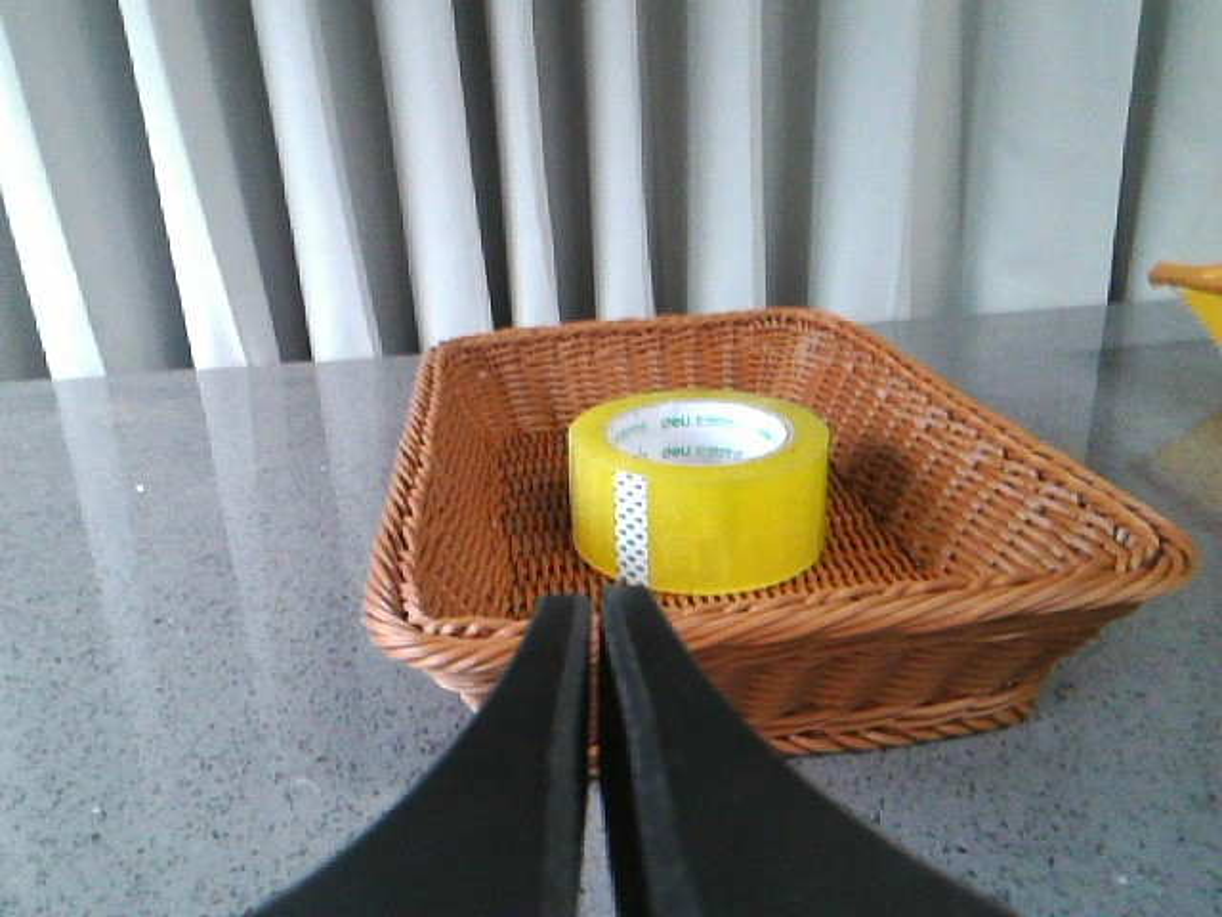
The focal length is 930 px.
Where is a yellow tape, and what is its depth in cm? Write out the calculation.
Position in the image: (697, 486)
Edges: (571, 490), (825, 490)
Span in the image = 825 − 571 = 254 px
Real span ≈ 10.2 cm
Depth = focal length × real span ÷ span in the image = 930 × 10.2 ÷ 254 = 37.3 cm
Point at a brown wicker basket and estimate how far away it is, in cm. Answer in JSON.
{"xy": [982, 554], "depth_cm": 34.8}
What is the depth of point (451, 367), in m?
0.51
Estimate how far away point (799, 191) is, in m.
0.75
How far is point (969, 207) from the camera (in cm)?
75.4
